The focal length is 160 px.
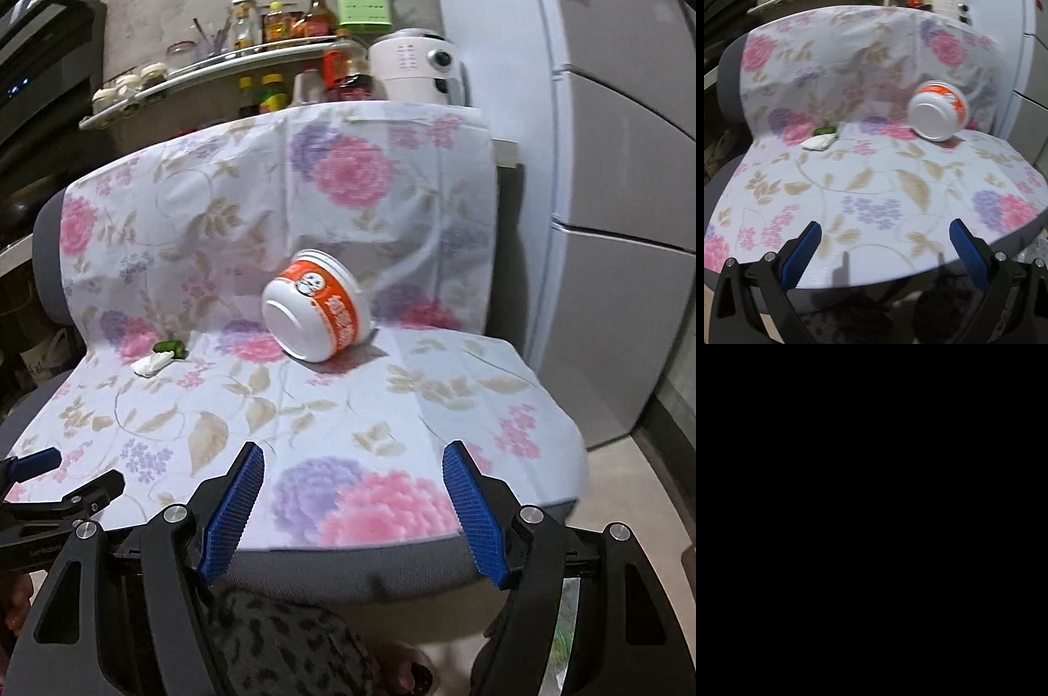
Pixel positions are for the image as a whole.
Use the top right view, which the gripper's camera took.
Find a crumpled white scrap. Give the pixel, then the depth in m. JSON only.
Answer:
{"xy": [820, 143], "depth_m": 0.323}

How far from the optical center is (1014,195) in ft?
0.733

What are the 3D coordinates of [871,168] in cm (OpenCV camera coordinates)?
(-0.6, -0.6, 26.9)

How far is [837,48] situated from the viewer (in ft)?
0.915

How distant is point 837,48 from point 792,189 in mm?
308

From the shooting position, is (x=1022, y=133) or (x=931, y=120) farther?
(x=1022, y=133)

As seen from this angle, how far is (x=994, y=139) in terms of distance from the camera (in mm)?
383

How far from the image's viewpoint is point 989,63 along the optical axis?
0.323 meters

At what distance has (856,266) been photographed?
15.2cm

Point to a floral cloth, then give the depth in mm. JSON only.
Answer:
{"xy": [886, 180], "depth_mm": 246}

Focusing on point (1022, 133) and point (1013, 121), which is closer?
point (1013, 121)

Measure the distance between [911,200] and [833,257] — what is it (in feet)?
0.412

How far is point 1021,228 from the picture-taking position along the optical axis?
0.564 ft

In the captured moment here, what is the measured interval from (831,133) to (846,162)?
0.417 feet

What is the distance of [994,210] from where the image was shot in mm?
203

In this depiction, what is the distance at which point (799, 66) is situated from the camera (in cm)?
28.4

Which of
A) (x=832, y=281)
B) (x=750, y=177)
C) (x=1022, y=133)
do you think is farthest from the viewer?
(x=1022, y=133)

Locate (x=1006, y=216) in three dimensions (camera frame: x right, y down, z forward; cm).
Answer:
(20.9, 6.9, 19.3)

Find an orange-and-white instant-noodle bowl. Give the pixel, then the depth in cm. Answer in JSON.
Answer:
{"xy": [939, 111], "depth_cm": 28.6}

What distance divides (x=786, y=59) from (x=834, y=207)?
0.351 m

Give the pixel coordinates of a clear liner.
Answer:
(1044, 254)
